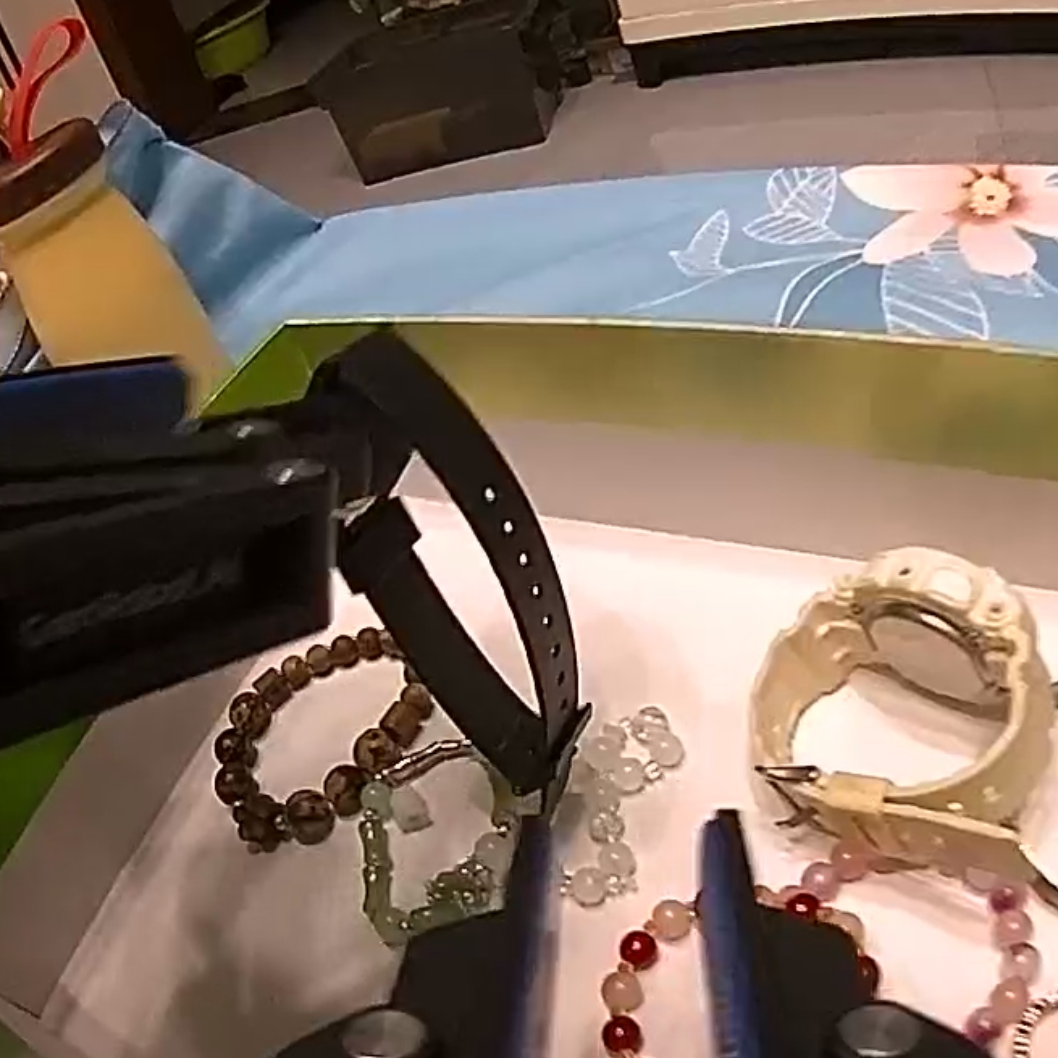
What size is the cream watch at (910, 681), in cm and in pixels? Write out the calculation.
True size ≈ 6.1 cm
Edges: (875, 848), (939, 551)
Size in the image = √((939 − 875)² + (848 − 551)²) = 304 px
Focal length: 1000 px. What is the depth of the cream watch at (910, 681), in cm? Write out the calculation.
Depth = focal length × true size ÷ size in the image = 1000 × 6.1 ÷ 304 = 20.1 cm
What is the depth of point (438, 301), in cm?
40.5
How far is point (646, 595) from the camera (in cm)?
26.7
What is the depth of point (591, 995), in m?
0.198
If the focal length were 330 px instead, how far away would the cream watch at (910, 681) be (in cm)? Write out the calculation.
Depth = focal length × true size ÷ size in the image = 330 × 6.1 ÷ 304 = 6.6 cm
